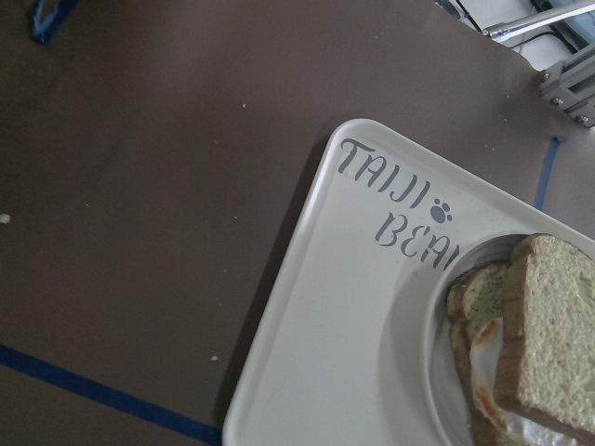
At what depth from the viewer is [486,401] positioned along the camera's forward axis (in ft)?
1.023

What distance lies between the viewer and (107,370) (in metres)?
0.276

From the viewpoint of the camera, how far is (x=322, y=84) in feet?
1.215

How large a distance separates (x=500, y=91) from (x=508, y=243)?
161mm

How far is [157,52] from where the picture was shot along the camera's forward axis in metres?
0.341

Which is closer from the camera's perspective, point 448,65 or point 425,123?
point 425,123

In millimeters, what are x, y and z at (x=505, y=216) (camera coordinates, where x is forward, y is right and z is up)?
(381, 183, 8)

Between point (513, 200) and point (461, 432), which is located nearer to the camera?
point (461, 432)

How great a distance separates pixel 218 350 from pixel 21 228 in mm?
153

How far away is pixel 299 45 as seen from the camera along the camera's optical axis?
375 mm

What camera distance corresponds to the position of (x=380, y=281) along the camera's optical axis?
335 millimetres

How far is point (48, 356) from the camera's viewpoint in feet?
0.885

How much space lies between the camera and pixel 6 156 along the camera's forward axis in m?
0.294

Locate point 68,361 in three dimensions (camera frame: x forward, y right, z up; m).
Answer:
(0.272, -0.144, -0.086)

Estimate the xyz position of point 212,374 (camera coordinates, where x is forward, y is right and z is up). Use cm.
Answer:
(29.0, -5.7, -10.0)

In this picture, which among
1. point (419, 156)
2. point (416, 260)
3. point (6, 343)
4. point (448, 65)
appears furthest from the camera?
point (448, 65)

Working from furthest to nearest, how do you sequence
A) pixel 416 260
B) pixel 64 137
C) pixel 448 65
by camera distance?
pixel 448 65 → pixel 416 260 → pixel 64 137

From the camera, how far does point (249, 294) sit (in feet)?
1.018

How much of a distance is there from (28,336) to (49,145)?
0.428 ft

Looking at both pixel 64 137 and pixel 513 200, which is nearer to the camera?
pixel 64 137

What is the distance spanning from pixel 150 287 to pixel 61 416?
3.63 inches

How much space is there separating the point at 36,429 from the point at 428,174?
33.6 cm

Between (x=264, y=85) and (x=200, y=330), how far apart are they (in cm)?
20.0
